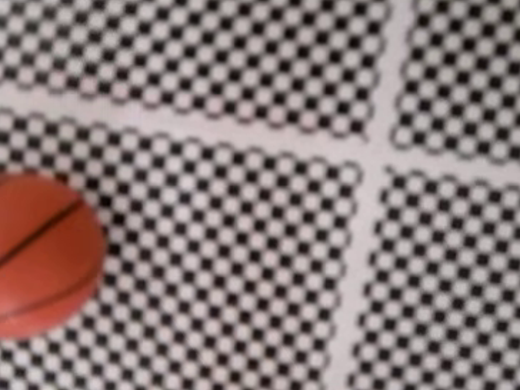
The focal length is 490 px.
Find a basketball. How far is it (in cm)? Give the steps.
Pixel: (13, 245)
Edges: (12, 175), (12, 337)
Apparent size = 337 − 175 = 162 px
Real size ≈ 5.3 cm
Distance = focal length × real size / apparent size = 490 × 5.3 / 162 = 16.0 cm
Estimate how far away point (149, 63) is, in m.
0.20
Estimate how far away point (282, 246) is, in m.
0.21
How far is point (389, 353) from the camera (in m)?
0.21
